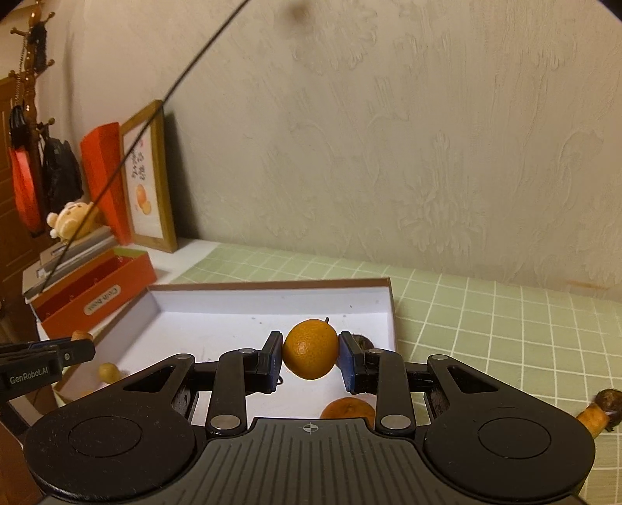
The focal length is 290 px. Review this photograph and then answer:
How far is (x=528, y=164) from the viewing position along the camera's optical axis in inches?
10.20

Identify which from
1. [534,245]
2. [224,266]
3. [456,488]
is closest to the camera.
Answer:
[456,488]

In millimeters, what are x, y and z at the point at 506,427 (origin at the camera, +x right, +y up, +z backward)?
(44, -36, -47)

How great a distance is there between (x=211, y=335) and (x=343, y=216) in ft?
0.83

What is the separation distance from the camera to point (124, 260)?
51.3cm

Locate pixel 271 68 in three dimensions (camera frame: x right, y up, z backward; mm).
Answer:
(-65, 304, -367)

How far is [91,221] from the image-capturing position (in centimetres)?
68.6

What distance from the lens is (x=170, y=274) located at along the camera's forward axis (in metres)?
0.49

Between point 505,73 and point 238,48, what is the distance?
402 mm

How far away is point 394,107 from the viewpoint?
316mm

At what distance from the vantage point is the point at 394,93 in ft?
1.01

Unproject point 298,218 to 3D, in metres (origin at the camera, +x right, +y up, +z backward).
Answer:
(-0.025, 0.081, -0.480)

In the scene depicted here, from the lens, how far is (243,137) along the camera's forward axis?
45.5 centimetres

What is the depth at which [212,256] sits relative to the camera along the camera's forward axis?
51.4cm

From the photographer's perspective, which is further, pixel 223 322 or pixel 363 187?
pixel 363 187

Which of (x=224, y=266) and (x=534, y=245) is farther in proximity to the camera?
(x=224, y=266)

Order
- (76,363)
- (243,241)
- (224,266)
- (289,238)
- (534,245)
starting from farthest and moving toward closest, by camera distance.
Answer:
1. (243,241)
2. (289,238)
3. (224,266)
4. (534,245)
5. (76,363)

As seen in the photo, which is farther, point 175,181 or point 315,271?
point 175,181

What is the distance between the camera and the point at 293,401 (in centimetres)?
22.6

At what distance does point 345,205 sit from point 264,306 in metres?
0.19

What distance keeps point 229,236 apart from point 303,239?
0.19 meters

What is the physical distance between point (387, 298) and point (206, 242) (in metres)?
0.44

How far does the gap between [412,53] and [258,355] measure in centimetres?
36.3
